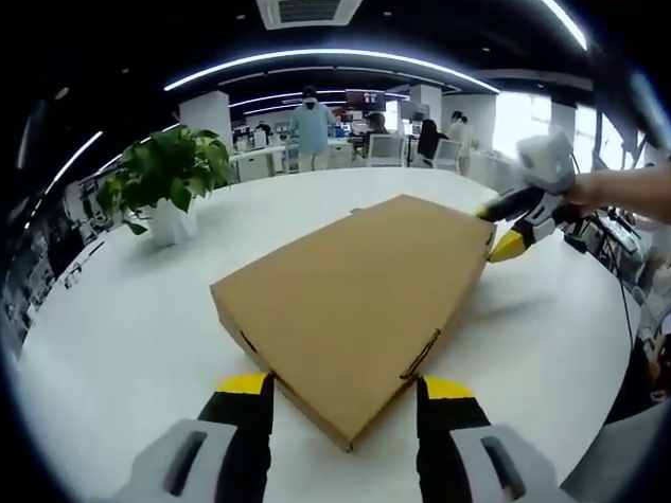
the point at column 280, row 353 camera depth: 10.5cm
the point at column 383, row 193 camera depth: 64.9cm
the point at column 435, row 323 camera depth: 11.5cm
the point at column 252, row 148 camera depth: 467.3cm
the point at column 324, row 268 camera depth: 16.3cm
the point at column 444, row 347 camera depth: 19.7cm
